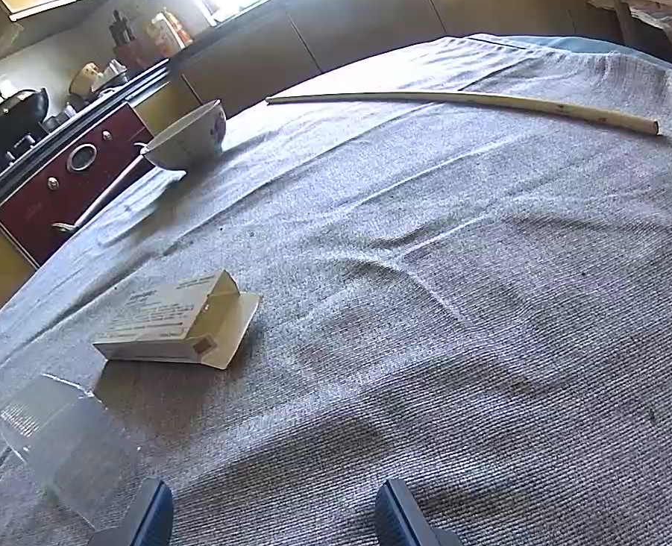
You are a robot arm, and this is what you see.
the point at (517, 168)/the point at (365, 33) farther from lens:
The point at (365, 33)
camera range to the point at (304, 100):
56.0 cm
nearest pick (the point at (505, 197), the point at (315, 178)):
The point at (505, 197)
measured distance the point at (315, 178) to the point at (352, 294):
15.0 cm
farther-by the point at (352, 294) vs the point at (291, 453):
5.7 cm
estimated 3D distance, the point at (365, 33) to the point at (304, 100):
95.2 cm
